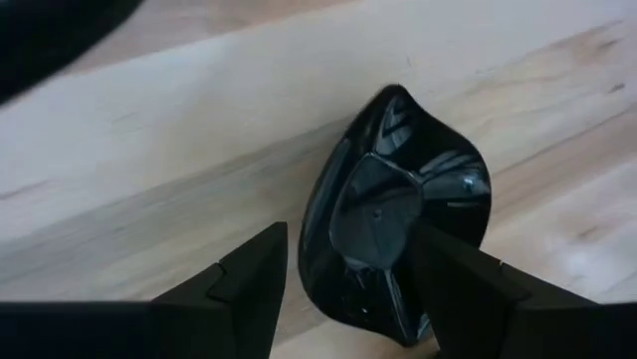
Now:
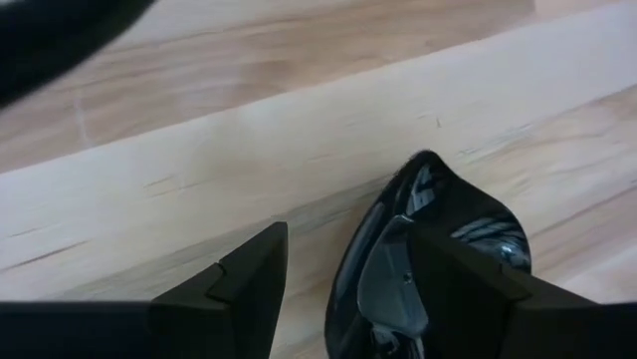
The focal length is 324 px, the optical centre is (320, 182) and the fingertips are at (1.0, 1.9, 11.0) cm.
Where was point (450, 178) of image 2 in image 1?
[420, 114]
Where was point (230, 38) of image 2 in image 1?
out of view
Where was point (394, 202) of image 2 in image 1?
[361, 137]
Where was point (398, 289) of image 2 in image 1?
[369, 225]
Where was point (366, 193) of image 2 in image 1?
[337, 131]
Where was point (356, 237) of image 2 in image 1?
[325, 175]
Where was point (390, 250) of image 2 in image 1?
[360, 186]
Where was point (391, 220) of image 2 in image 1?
[361, 159]
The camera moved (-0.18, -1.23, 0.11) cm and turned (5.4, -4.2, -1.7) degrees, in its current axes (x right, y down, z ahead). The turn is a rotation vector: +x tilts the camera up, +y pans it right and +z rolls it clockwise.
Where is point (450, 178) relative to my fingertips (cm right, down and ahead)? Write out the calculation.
Match in image 1: (420, 114)
Lens distortion: small
Without the rotation = (420, 114) rotated by (-5.4, 4.2, 1.7) degrees = (447, 147)
Shift in y = 147 − 178 = -31 px
Pixels from centre = 147 − 182 = -35 px
Depth = (focal length × move down − pixels from centre × move ahead) / shift = (324 × (-1.23) − (-35) × 0.11) / (-31) = (-398.52 − (-3.85)) / (-31) = -394.67 / (-31) = 12.7 cm
Right of the camera = (x − centre x) × depth / focal length = (450 − 320) × 12.7 / 324 = 5.1 cm
Down from the camera = (y − centre y) × depth / focal length = (178 − 182) × 12.7 / 324 = -0.2 cm
From the fingertips = (right, down, depth) − fingertips = (5.1, -0.2, 12.7) − (1.0, 1.9, 11.0) = (4.1, -2.1, 1.7) cm
Between the fingers? no
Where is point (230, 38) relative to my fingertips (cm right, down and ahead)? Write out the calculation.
Match in image 1: out of view, so can't triangulate
Estimated depth ≈ 11.8 cm
Right of the camera = (x − centre x) × depth / focal length = (230 − 320) × 11.8 / 324 = -3.3 cm
Down from the camera = (y − centre y) × depth / focal length = (38 − 182) × 11.8 / 324 = -5.2 cm
From the fingertips = (right, down, depth) − fingertips = (-3.3, -5.2, 11.8) − (1.0, 1.9, 11.0) = (-4.3, -7.1, 0.8) cm
Between the fingers? no
